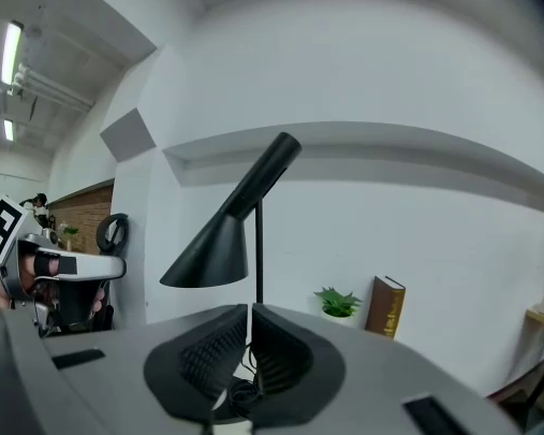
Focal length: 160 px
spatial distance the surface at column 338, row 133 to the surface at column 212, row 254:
22.7 inches.
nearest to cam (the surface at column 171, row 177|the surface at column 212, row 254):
The surface at column 212, row 254.
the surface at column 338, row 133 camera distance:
21.2 inches.
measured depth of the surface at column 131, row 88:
20.7 inches.
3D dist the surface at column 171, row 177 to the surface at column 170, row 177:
0.3 inches.
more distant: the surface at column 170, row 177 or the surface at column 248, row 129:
The surface at column 170, row 177.
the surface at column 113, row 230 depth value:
21.9 inches.
